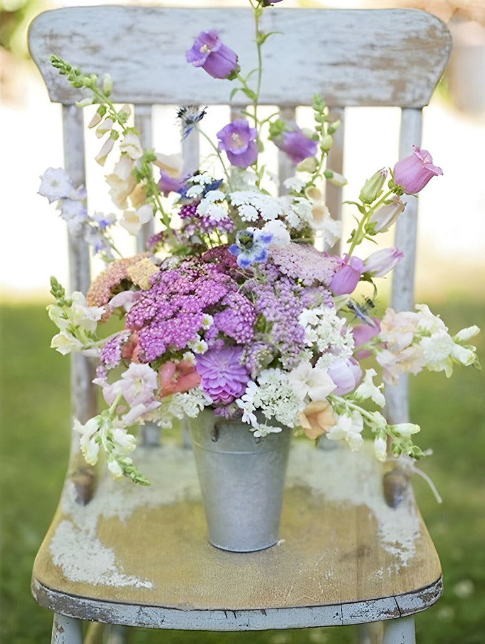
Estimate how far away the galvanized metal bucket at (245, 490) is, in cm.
97.6
